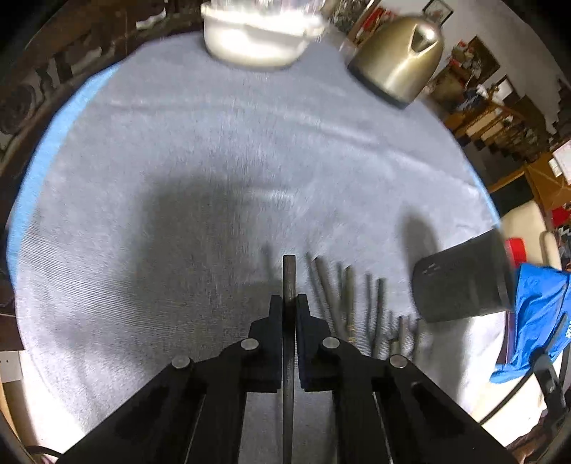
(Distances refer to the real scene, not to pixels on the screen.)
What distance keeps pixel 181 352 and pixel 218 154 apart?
14.3 centimetres

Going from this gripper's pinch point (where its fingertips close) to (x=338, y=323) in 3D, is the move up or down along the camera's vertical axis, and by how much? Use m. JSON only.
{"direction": "down", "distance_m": 0.020}

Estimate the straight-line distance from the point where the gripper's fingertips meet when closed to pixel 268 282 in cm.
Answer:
1.7

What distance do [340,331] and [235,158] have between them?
152 millimetres

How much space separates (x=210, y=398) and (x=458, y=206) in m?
0.409

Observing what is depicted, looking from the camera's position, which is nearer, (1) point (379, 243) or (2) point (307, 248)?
(2) point (307, 248)

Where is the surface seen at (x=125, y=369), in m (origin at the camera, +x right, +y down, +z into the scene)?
(-0.097, 0.076, 0.090)

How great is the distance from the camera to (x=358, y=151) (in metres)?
0.217

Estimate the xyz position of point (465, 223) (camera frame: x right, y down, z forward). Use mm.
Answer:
(302, -35, 274)

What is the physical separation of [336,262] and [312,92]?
0.735 ft

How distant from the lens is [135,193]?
125 millimetres

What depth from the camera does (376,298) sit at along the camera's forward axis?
6.44 inches

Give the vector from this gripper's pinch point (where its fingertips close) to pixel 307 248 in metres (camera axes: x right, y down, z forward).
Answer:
(0.017, -0.032, 0.026)

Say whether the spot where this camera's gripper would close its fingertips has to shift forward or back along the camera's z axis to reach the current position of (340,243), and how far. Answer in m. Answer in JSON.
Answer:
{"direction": "forward", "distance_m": 0.037}

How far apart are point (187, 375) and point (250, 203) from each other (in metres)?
0.119

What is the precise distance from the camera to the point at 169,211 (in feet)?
0.429

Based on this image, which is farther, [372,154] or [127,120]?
[372,154]

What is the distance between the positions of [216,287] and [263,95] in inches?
8.03

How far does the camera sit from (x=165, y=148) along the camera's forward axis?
0.143 meters

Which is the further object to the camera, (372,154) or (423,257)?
(372,154)

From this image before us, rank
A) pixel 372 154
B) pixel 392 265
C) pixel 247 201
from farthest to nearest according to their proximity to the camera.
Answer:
pixel 372 154 → pixel 392 265 → pixel 247 201

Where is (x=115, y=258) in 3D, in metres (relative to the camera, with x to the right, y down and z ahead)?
(-0.108, 0.009, 0.109)

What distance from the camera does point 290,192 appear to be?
16.7 cm

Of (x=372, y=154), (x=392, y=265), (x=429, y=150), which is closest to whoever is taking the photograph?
(x=392, y=265)

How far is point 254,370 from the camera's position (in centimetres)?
6.8

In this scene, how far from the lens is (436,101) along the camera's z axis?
2.806 metres

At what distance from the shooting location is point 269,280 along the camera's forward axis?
0.140 m
